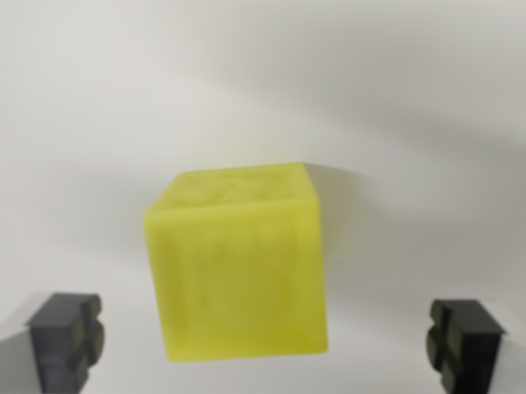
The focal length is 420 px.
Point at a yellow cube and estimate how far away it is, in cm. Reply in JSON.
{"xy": [234, 237], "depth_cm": 12.5}
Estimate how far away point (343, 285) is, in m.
0.19
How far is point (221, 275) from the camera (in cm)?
12.8
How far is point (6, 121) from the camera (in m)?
0.17
